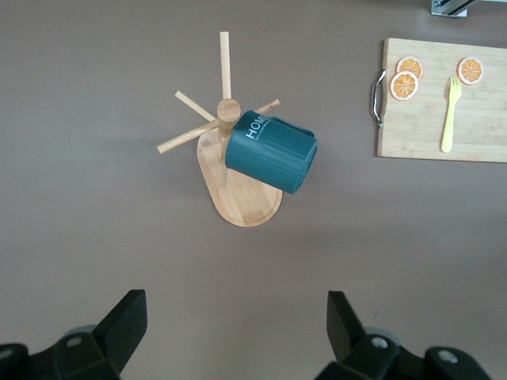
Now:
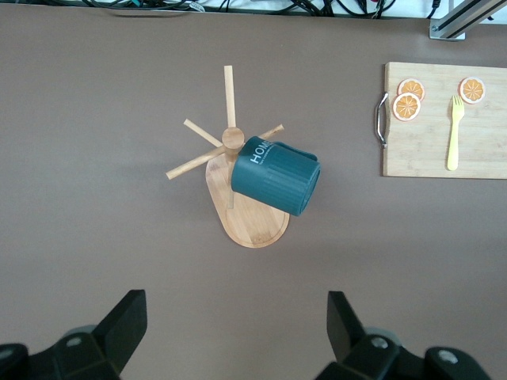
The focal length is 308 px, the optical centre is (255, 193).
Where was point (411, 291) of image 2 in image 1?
[399, 271]
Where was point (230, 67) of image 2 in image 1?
[226, 33]
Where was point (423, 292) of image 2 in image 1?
[411, 272]
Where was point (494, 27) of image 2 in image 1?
[496, 5]
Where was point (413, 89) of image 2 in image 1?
[411, 68]
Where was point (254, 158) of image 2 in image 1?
[250, 133]
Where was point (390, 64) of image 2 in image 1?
[390, 40]
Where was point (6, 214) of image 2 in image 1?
out of view
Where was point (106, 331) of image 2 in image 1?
on the gripper
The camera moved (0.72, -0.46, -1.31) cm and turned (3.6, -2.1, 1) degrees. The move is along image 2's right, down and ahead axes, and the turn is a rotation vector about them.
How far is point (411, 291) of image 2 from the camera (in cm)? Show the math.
In image 1: (399, 271)
Lens distortion: small
With the camera's turn undone = (399, 271) rotated by (-3.6, 2.1, -1) degrees = (417, 291)
Parallax in x = 417 - 411 = 6 px, too small to triangulate
Depth by eye: about 66.4 cm
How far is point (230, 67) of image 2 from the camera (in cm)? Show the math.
In image 1: (226, 33)
Lens distortion: small
With the camera's turn undone = (226, 33) rotated by (-3.6, 2.1, -1) degrees = (236, 58)
Parallax in y = 58 - 67 = -9 px, too small to triangulate
Depth by eye: about 34.8 cm
